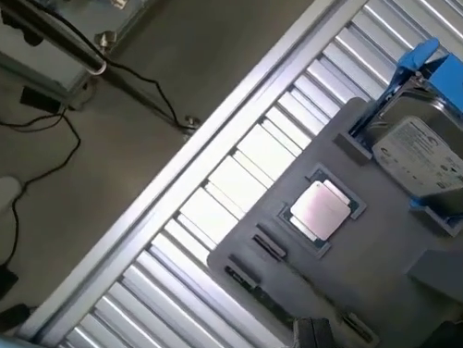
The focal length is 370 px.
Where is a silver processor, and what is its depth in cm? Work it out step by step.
Position in the image: (317, 211)
Edge pixels: (301, 232), (340, 189)
Size in pixels = √((340 - 301)² + (232 - 189)²) = 58 px
True size ≈ 5.1 cm
Depth = focal length · true size / size in pixels = 370 · 5.1 / 58 = 32.5 cm
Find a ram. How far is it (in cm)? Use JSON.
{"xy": [275, 301], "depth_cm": 33.2}
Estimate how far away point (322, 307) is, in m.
0.330
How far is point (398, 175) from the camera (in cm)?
30.4
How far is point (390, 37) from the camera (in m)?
0.341
